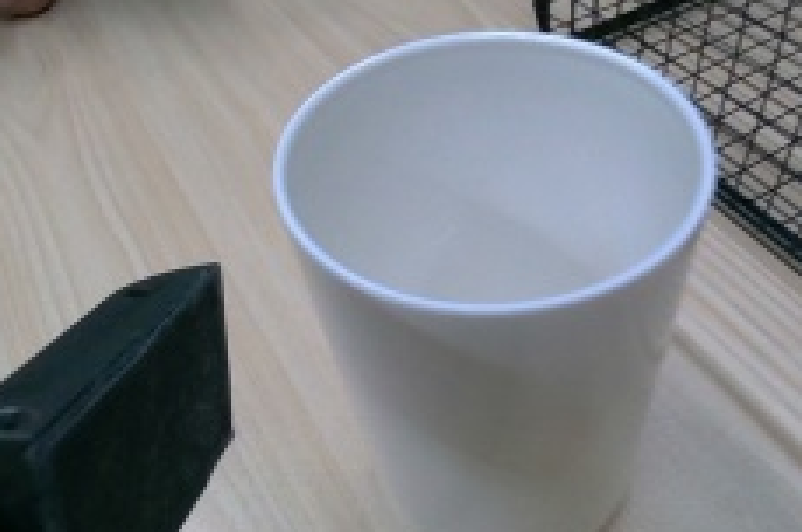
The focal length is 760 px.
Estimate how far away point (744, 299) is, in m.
0.233
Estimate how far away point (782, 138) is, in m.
0.280
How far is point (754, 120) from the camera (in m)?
0.288
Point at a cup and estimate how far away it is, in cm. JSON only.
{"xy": [495, 166], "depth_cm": 16.7}
